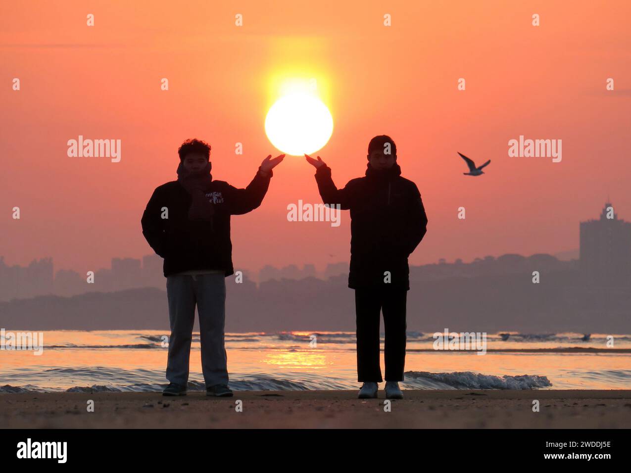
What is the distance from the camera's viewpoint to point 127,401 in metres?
5.90

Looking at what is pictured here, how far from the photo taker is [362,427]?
3899mm

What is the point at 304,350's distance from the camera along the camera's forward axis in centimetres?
2464

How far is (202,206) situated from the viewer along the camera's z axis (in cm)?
648

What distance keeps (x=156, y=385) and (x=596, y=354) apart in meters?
18.7

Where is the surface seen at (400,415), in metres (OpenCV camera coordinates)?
(0.48, 1.02, 4.67)

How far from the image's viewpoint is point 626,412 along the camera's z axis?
489cm

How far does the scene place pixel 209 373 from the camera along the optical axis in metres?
6.44

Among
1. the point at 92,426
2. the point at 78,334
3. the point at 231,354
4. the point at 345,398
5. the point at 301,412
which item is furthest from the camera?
the point at 78,334

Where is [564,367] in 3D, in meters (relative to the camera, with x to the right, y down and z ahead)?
(5.37, 2.84, 17.67)

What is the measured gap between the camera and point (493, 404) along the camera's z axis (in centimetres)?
567

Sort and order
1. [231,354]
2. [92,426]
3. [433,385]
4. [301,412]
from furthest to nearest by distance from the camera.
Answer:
[231,354] > [433,385] > [301,412] > [92,426]

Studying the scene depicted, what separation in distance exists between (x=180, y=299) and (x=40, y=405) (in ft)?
4.43

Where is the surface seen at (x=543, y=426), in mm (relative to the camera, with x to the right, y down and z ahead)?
(1110, 925, 3991)

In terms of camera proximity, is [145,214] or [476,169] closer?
[145,214]

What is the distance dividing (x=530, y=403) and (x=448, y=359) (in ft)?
44.7

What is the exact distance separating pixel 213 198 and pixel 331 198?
3.13 feet

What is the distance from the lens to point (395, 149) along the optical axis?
6.58 metres

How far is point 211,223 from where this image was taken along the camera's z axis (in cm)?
649

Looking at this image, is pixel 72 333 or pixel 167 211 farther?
pixel 72 333

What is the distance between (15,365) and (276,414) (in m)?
10.4

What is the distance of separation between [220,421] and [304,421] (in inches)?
17.2
